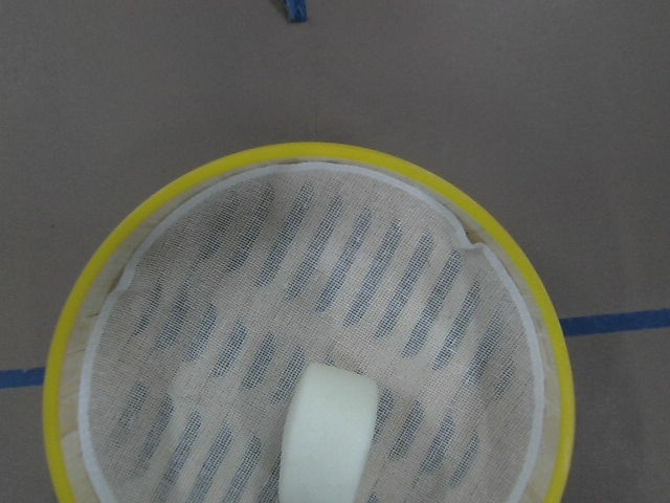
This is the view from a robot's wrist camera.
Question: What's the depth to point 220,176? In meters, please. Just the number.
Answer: 0.204

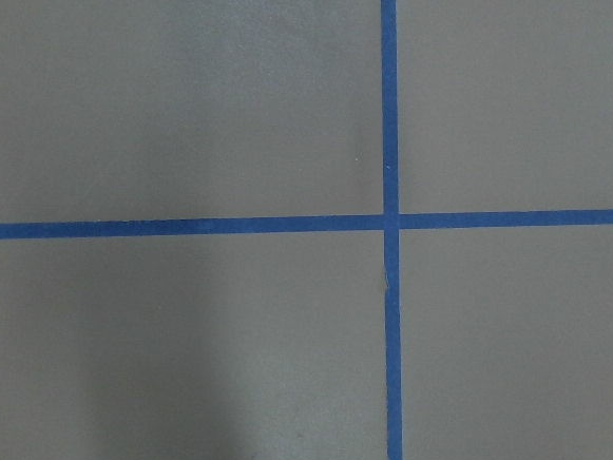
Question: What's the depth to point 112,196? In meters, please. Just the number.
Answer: 0.323

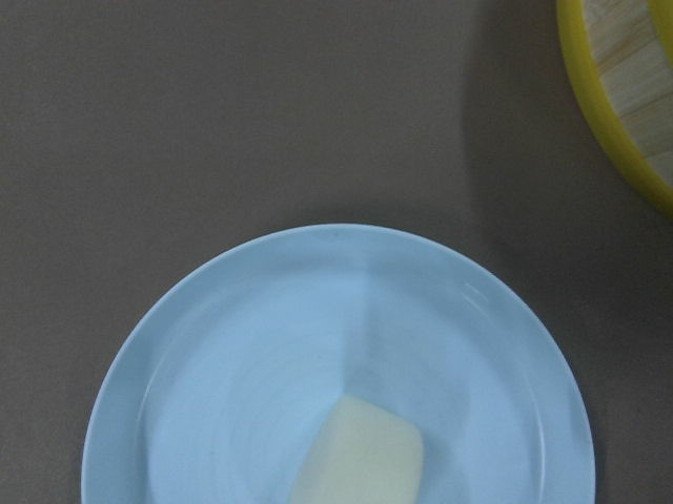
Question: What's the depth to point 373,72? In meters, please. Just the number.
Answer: 0.200

